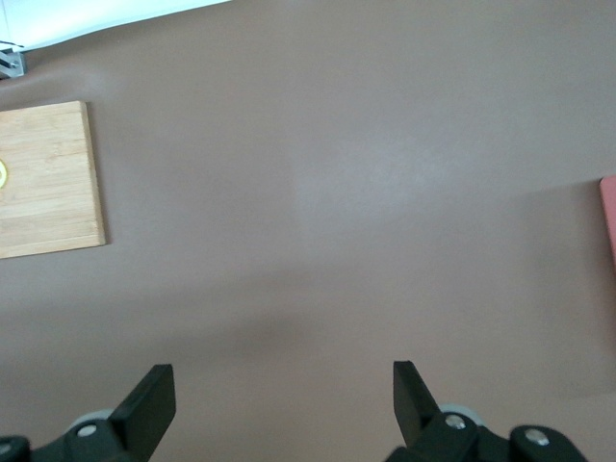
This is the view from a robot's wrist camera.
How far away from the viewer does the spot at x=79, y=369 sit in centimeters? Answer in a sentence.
Its depth is about 62.8 centimetres.
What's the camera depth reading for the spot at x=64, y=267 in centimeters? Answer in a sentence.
Its depth is about 62.1 centimetres.
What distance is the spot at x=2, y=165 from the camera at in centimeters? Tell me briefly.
Somewhere near 60.1 centimetres.
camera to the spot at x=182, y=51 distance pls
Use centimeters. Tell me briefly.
About 60.1 centimetres.
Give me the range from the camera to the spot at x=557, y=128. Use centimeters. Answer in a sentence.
That's 57.3 centimetres.
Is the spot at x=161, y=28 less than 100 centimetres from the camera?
yes
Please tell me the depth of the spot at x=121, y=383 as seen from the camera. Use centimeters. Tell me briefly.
62.4 centimetres or so.
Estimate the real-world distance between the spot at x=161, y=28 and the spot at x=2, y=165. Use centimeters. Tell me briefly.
Estimated: 34.1 centimetres.
